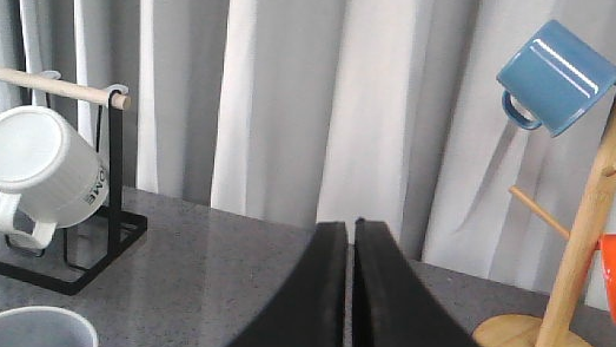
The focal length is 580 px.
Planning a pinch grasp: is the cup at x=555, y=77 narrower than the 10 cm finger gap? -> yes
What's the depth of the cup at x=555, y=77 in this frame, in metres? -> 0.434
